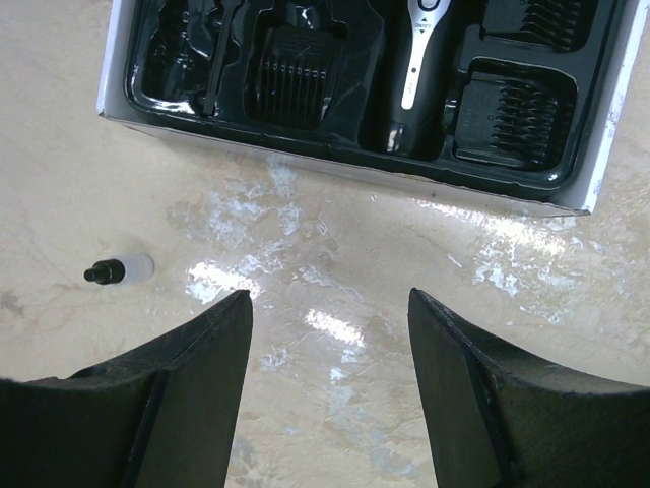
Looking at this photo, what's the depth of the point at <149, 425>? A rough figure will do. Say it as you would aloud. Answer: Seven centimetres
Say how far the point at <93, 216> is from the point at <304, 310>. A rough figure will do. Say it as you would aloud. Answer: Seventeen centimetres
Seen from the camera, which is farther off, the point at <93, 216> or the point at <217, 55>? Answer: The point at <93, 216>
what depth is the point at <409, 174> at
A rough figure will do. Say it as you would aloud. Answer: Twenty-one centimetres
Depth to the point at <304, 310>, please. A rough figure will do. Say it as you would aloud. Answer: Twenty-eight centimetres
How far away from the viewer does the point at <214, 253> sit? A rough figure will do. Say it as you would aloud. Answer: Twenty-nine centimetres
